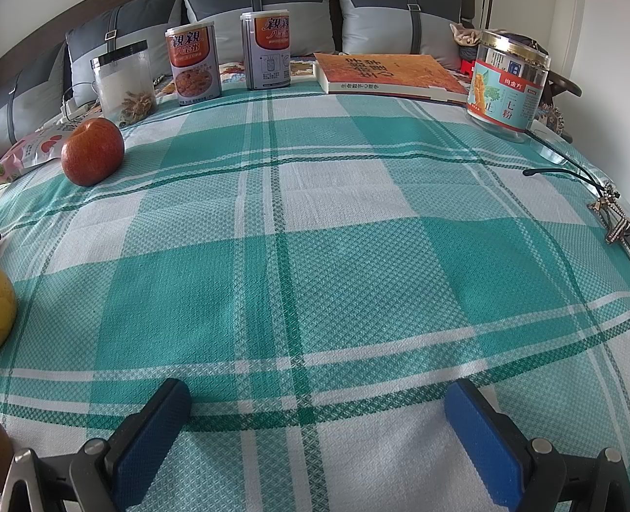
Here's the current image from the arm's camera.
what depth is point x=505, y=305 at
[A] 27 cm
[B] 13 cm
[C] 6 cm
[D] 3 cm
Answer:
B
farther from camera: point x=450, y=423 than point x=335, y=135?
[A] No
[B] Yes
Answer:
A
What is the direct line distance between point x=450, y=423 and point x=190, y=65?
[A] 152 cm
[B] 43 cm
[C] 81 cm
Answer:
B
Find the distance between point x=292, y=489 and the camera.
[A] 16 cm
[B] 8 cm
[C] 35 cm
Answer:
B
